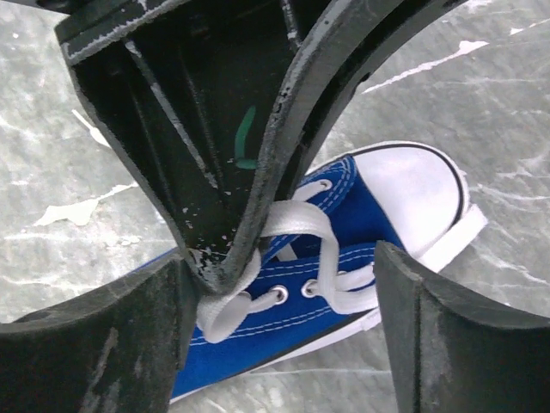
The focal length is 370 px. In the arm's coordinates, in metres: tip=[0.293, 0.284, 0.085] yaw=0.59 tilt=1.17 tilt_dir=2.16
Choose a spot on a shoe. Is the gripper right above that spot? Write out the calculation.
Shoe: pixel (387, 194)
Going straight down, the gripper lands at: (292, 260)
Gap right in the picture ≈ 0.048 m
Gap up in the picture ≈ 0.035 m
Picture right, in the arm's axes = (cos(yaw), sin(yaw)) = (cos(0.59), sin(0.59)) = (0.831, 0.556)
Picture up, in the arm's axes = (-sin(yaw), cos(yaw)) = (-0.556, 0.831)
Move = gap right × picture right + gap up × picture up = 0.048 × (0.831, 0.556) + 0.035 × (-0.556, 0.831) = (0.020, 0.056) m
Target = tip + move = (0.293, 0.284) + (0.020, 0.056) = (0.313, 0.340) m
Length of the move = √(0.020² + 0.056²) = 0.059 m
Lined up (within 0.02 m)? 0.059 ≥ 0.02, so no
